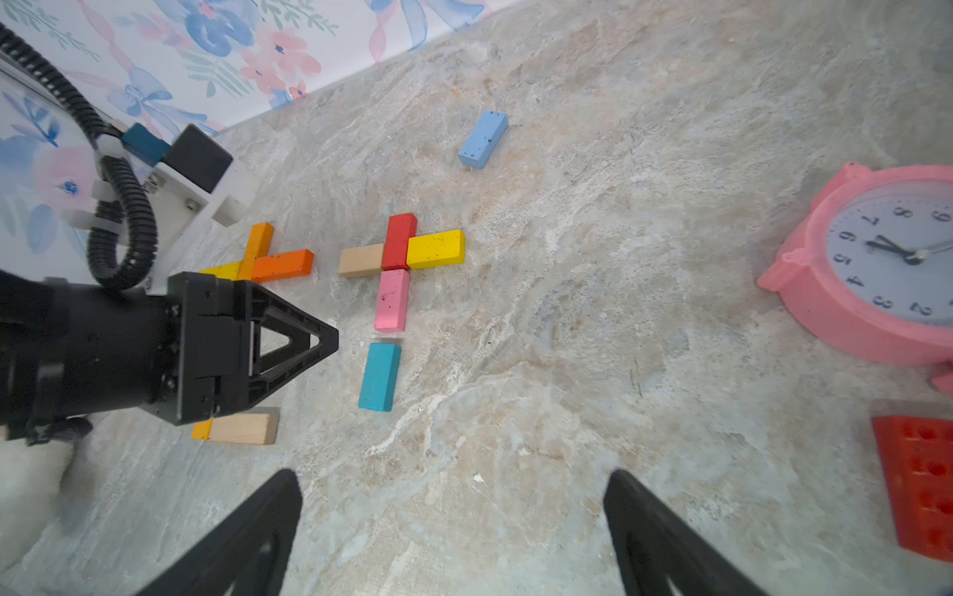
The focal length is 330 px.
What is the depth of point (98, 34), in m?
0.532
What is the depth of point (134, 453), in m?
0.434
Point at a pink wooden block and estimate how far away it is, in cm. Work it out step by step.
Location: (395, 280)
Edge pixels: (388, 332), (395, 269)
Apparent size = √((395 − 388)² + (332 − 269)²) = 63 px
Physical size ≈ 6.3 cm
Distance = focal length × physical size ÷ apparent size = 330 × 6.3 ÷ 63 = 33.0 cm
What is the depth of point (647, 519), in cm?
7.5
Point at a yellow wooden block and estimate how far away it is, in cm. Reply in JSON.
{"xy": [438, 249], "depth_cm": 34.5}
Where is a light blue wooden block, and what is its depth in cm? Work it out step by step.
Location: (484, 137)
Edge pixels: (467, 165), (499, 112)
Apparent size = √((499 − 467)² + (165 − 112)²) = 62 px
Physical size ≈ 6.6 cm
Distance = focal length × physical size ÷ apparent size = 330 × 6.6 ÷ 62 = 35.1 cm
